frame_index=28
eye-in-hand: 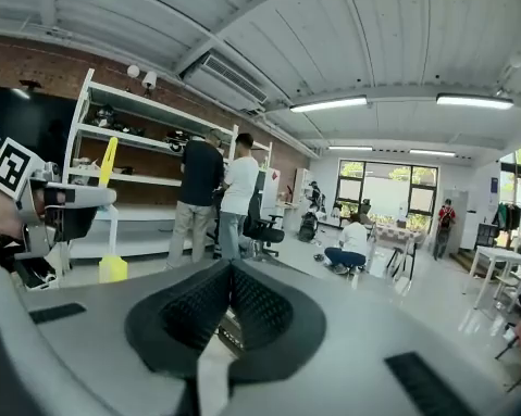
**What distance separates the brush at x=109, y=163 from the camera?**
7.1 in

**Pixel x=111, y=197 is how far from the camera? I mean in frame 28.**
7.2 in

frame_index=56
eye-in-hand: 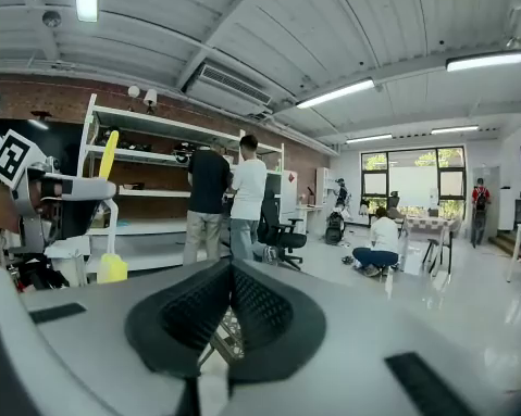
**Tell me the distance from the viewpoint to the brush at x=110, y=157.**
6.9 in

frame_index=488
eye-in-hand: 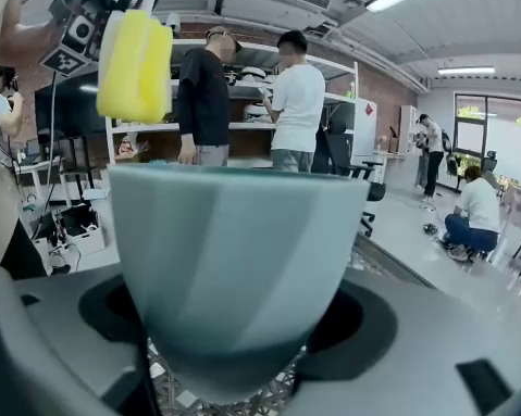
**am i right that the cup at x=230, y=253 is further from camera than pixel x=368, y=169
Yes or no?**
no

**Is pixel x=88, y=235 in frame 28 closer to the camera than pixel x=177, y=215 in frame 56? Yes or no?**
yes

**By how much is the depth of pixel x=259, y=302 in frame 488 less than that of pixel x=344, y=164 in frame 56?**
211.0 in

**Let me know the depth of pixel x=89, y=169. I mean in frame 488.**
47.8 in

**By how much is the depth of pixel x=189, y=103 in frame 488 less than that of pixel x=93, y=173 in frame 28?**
12.4 in

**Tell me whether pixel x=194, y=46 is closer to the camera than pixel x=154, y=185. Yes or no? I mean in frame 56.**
yes

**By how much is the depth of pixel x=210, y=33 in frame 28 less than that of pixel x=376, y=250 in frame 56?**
34.0 in

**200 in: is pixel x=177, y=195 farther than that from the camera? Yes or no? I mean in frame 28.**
no

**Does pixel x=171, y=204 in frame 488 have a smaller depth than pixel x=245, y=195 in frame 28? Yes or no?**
yes

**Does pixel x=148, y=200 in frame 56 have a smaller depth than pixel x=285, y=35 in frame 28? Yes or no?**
no

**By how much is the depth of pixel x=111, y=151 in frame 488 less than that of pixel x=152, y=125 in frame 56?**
15.9 in

